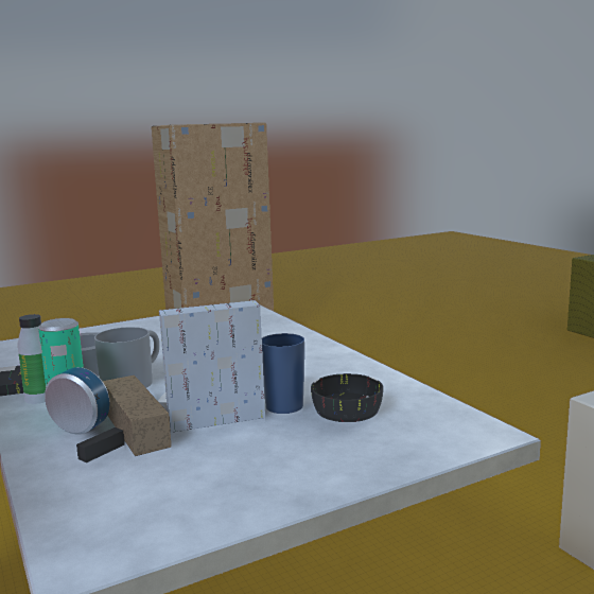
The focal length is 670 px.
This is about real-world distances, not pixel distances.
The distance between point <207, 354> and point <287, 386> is 12 cm.
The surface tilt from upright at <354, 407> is 7°.
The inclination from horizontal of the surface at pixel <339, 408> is 82°.
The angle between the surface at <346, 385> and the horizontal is 79°.
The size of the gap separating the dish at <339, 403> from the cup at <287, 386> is 1 cm.
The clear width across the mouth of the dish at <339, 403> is 10 cm.
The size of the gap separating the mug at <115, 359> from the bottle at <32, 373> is 7 cm.
